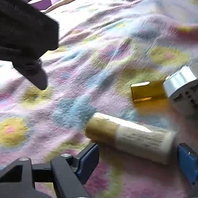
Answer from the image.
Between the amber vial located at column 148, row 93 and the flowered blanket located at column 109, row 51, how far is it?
113 millimetres.
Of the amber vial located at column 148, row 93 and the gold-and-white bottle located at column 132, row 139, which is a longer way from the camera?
The amber vial.
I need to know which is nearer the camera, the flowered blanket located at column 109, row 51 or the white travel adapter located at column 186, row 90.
The white travel adapter.
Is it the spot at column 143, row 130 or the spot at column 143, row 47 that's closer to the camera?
The spot at column 143, row 130.
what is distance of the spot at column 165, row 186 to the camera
136 millimetres.
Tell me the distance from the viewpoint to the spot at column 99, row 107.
219 millimetres.
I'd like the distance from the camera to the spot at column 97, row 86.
243 millimetres.
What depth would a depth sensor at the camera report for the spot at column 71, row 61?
310 millimetres.
